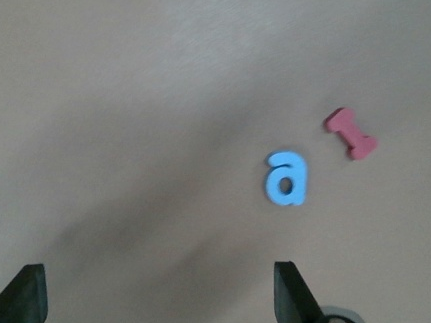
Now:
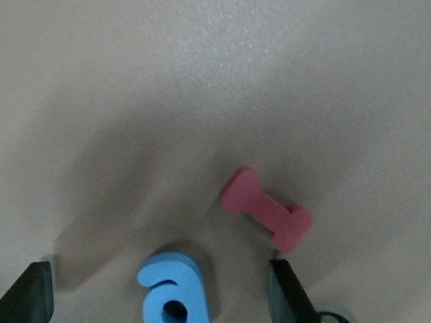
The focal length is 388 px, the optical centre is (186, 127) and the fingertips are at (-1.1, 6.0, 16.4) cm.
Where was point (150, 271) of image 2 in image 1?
[277, 157]
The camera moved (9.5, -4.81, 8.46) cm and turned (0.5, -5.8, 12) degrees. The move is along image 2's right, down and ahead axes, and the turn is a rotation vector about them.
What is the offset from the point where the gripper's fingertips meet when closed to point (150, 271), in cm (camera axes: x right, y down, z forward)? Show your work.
Match in image 1: (277, 157)
Lens distortion: small
Without the rotation = (277, 157) rotated by (-0.5, 5.8, -12) degrees = (324, 137)
Parallax in x = 324 - 150 = 174 px
Pixels from centre = 324 - 186 = 138 px
Depth = (focal length * move right - pixels from centre * move ahead) / parallax = (388 * 9.5 - 138 * 8.46) / 174 = (3686 - 1167.48) / 174 = 2518.52 / 174 = 14.5 cm
Right of the camera = (x - centre x) * depth / focal length = (150 - 186) * 14.5 / 388 = -1.3 cm
Down from the camera = (y - centre y) * depth / focal length = (271 - 127) * 14.5 / 388 = 5.4 cm
From the fingertips = (right, down, depth) - fingertips = (-1.3, 5.4, 14.5) - (-1.1, 6.0, 16.4) = (-0.2, -0.6, -1.9) cm
Is that point where the fingertips would close? yes
